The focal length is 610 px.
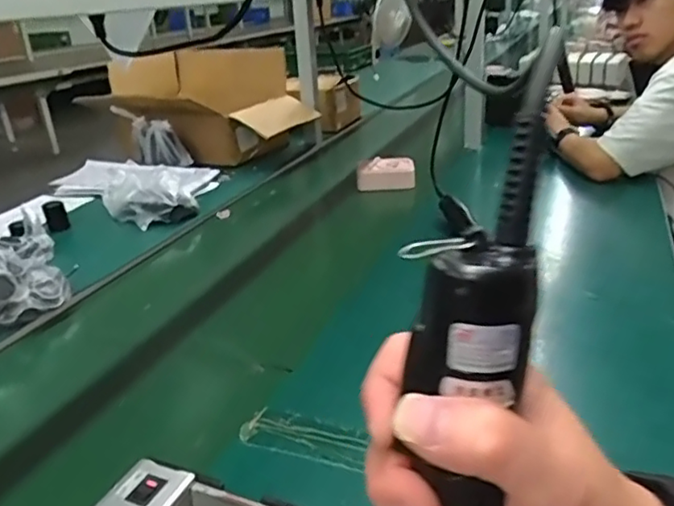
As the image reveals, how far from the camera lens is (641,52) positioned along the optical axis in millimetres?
1299

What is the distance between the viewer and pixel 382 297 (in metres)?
0.73

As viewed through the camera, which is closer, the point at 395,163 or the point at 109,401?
the point at 109,401

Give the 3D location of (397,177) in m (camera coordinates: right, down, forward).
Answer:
(0.131, -0.163, 1.324)

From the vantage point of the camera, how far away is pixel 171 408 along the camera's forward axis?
740 millimetres

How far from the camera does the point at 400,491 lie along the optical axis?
21.6cm

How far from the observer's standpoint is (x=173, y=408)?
0.74m

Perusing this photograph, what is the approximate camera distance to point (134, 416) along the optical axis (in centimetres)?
72.4

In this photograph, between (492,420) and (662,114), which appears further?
(662,114)

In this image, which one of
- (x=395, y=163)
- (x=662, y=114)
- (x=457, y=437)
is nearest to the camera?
(x=457, y=437)

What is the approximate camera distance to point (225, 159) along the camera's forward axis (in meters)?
1.55

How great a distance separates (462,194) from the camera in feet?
5.53

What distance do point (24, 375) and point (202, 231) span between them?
44.8 cm

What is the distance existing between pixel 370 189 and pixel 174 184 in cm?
40.3

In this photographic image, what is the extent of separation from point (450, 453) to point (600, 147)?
3.943 feet

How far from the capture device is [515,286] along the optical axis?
189mm

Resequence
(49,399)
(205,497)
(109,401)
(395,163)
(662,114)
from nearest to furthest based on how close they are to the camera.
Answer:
1. (205,497)
2. (109,401)
3. (49,399)
4. (662,114)
5. (395,163)

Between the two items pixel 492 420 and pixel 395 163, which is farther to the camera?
pixel 395 163

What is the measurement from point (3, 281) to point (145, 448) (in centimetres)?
31.5

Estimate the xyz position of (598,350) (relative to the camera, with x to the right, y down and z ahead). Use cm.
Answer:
(31.0, 11.6, 71.3)

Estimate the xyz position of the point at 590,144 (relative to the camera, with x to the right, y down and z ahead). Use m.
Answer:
(0.534, -0.228, 1.269)

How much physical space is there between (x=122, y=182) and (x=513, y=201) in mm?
1156

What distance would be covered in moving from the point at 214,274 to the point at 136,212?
0.20 m
